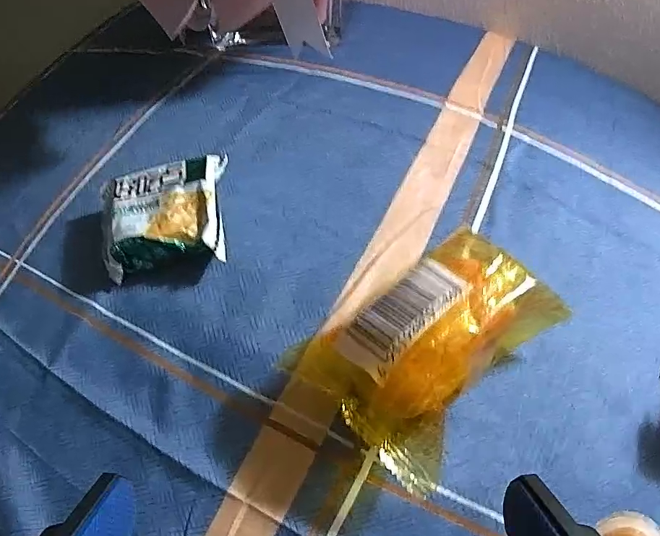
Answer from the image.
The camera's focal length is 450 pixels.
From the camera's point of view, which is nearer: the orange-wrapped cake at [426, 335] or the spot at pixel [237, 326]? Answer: The orange-wrapped cake at [426, 335], I think.
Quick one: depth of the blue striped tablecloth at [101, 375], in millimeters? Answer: Depth: 187 mm.
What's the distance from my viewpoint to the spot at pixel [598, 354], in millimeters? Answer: About 185 mm.
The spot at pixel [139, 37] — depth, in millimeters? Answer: Estimated at 377 mm.
